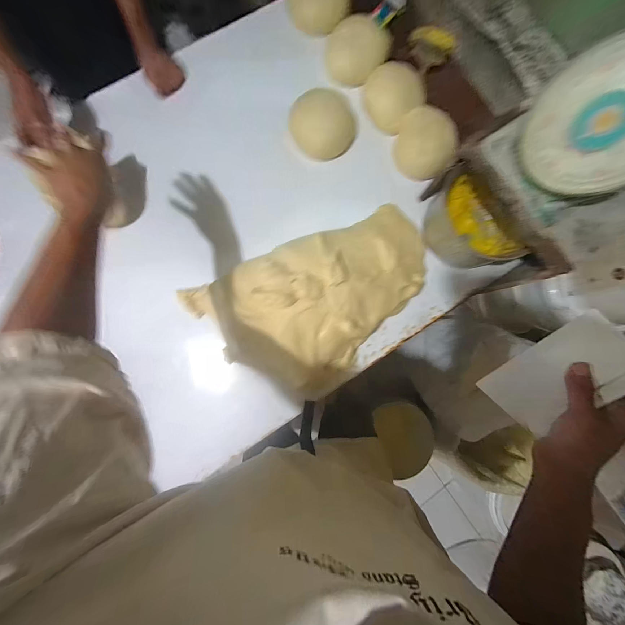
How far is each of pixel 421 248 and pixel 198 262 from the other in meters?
0.682

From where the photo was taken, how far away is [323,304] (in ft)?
1.867

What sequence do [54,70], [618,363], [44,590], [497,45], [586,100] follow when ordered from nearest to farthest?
[44,590] → [618,363] → [586,100] → [54,70] → [497,45]

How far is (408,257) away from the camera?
64.0cm

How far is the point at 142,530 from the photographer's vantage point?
17.4 cm

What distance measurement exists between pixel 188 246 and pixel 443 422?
1082 mm

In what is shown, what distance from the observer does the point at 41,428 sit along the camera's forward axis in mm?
189

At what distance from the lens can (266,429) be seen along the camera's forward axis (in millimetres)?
688

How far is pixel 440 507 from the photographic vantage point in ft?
4.536

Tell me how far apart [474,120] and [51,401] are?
110.3 centimetres

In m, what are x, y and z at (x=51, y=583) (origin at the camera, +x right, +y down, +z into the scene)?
(-0.129, 0.134, 0.130)

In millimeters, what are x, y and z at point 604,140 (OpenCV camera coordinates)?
(462, -273, 416)

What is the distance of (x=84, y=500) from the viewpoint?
169mm

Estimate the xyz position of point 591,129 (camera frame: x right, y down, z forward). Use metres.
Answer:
(0.441, -0.290, 0.415)

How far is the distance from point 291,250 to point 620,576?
5.447 feet

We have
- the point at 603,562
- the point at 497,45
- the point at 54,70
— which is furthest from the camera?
the point at 603,562

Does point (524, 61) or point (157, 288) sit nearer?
point (157, 288)

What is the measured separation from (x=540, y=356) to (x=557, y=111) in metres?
0.421

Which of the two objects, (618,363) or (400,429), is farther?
(400,429)

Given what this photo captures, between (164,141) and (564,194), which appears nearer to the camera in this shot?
(564,194)

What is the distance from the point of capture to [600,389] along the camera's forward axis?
0.996ft

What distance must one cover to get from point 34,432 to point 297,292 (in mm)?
429

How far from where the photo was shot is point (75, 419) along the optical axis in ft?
0.688
